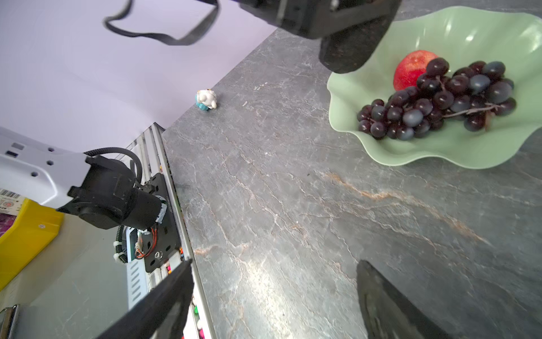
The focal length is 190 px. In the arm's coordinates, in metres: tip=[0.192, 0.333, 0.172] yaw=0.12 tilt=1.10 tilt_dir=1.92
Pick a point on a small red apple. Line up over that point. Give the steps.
Small red apple: pixel (411, 67)
Going straight down, the gripper lands at: (328, 285)
Error right in the picture ≈ 0.154 m
Error up in the picture ≈ 0.227 m
Picture right, in the arm's axes = (cos(yaw), sin(yaw)) = (cos(0.12), sin(0.12)) = (0.993, 0.120)
Picture up, in the arm's axes = (-sin(yaw), cos(yaw)) = (-0.120, 0.993)
Move = error right × picture right + error up × picture up = 0.154 × (0.993, 0.120) + 0.227 × (-0.120, 0.993) = (0.126, 0.244) m
New position = tip + move = (0.192, 0.333) + (0.126, 0.244) = (0.318, 0.577) m
Length of the move = √(0.126² + 0.244²) = 0.275 m
Lined up before the move (within 0.02 m)? 0.275 ≥ 0.02, so no
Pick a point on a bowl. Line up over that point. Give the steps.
Bowl: pixel (465, 34)
Going straight down, the gripper lands at: (328, 285)
Error right in the picture ≈ 0.225 m
Error up in the picture ≈ 0.252 m
Picture right, in the arm's axes = (cos(yaw), sin(yaw)) = (cos(0.12), sin(0.12)) = (0.993, 0.120)
Picture up, in the arm's axes = (-sin(yaw), cos(yaw)) = (-0.120, 0.993)
Move = error right × picture right + error up × picture up = 0.225 × (0.993, 0.120) + 0.252 × (-0.120, 0.993) = (0.193, 0.277) m
New position = tip + move = (0.192, 0.333) + (0.193, 0.277) = (0.385, 0.610) m
Length of the move = √(0.193² + 0.277²) = 0.338 m
Lined up before the move (within 0.02 m)? 0.338 ≥ 0.02, so no
